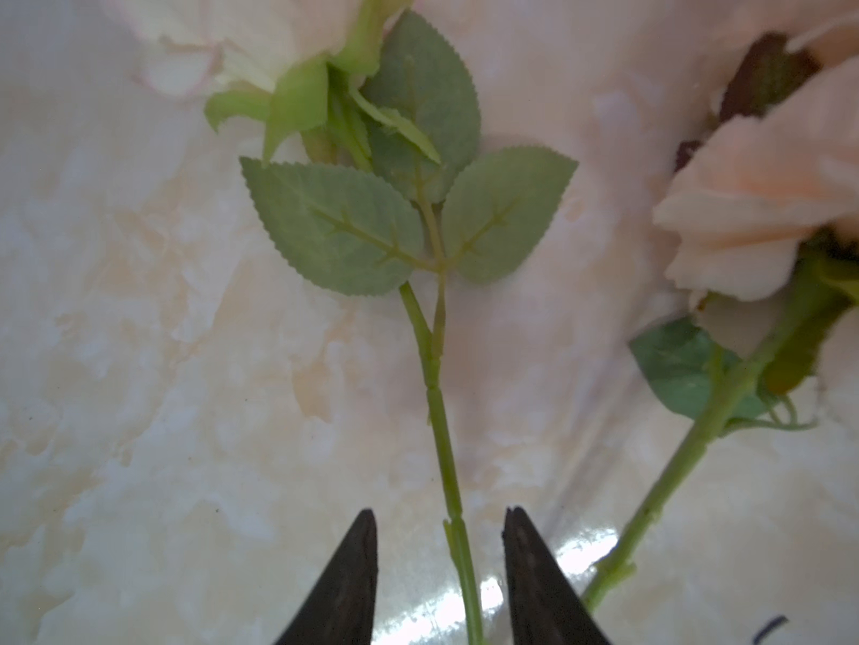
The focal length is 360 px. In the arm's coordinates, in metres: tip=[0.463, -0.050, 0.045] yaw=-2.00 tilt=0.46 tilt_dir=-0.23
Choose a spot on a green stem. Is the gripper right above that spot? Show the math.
Green stem: pixel (458, 538)
Spot straight below the gripper: (443, 476)
Error right in the image ~ 0.004 m
Error up in the image ~ -0.021 m
Image right, in the arm's axes = (cos(yaw), sin(yaw)) = (cos(-2.00), sin(-2.00)) = (-0.416, -0.909)
Image up, in the arm's axes = (-sin(yaw), cos(yaw)) = (0.909, -0.416)
Move = error right * image right + error up * image up = 0.004 * (-0.416, -0.909) + (-0.021) * (0.909, -0.416) = (-0.021, 0.005) m
Goal = tip + move = (0.463, -0.050) + (-0.021, 0.005) = (0.442, -0.045) m
Distance to move = sqrt((-0.021)**2 + 0.005**2) = 0.022 m
Lined up (within 0.02 m)? 0.022 >= 0.02, so no
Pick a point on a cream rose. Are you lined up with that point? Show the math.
Cream rose: pixel (847, 157)
Spot straight below the gripper: (443, 476)
Error right in the image ~ 0.076 m
Error up in the image ~ 0.077 m
Image right, in the arm's axes = (cos(yaw), sin(yaw)) = (cos(-2.00), sin(-2.00)) = (-0.416, -0.909)
Image up, in the arm's axes = (-sin(yaw), cos(yaw)) = (0.909, -0.416)
Move = error right * image right + error up * image up = 0.076 * (-0.416, -0.909) + 0.077 * (0.909, -0.416) = (0.038, -0.101) m
Goal = tip + move = (0.463, -0.050) + (0.038, -0.101) = (0.501, -0.151) m
Distance to move = sqrt(0.038**2 + (-0.101)**2) = 0.108 m
Lined up (within 0.02 m)? 0.108 >= 0.02, so no
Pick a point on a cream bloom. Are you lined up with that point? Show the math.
Cream bloom: pixel (214, 43)
Spot straight below the gripper: (443, 476)
Error right in the image ~ -0.052 m
Error up in the image ~ 0.115 m
Image right, in the arm's axes = (cos(yaw), sin(yaw)) = (cos(-2.00), sin(-2.00)) = (-0.416, -0.909)
Image up, in the arm's axes = (-sin(yaw), cos(yaw)) = (0.909, -0.416)
Move = error right * image right + error up * image up = -0.052 * (-0.416, -0.909) + 0.115 * (0.909, -0.416) = (0.126, -0.001) m
Goal = tip + move = (0.463, -0.050) + (0.126, -0.001) = (0.589, -0.051) m
Distance to move = sqrt(0.126**2 + (-0.001)**2) = 0.126 m
Lined up (within 0.02 m)? 0.126 >= 0.02, so no
